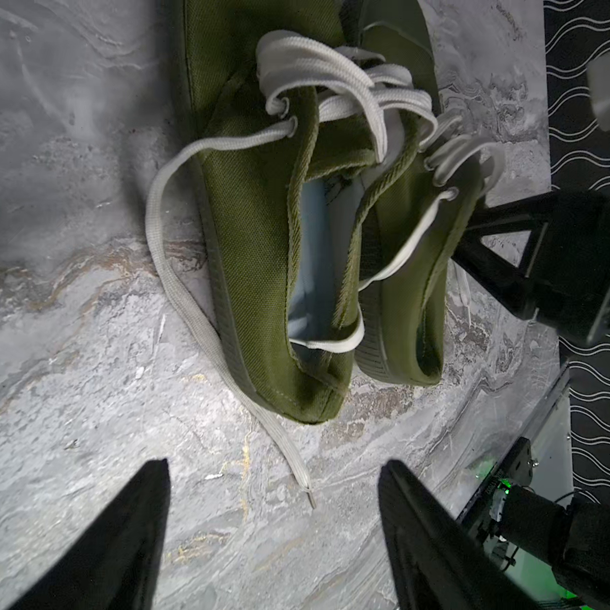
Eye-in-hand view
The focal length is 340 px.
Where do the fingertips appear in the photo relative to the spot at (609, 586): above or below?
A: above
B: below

A

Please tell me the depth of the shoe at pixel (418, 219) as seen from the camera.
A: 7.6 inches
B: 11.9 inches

A

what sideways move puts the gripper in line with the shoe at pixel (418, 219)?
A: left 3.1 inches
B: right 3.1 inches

B

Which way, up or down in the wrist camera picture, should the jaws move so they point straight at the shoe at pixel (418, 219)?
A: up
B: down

A

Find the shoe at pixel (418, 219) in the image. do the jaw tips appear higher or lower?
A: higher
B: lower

B

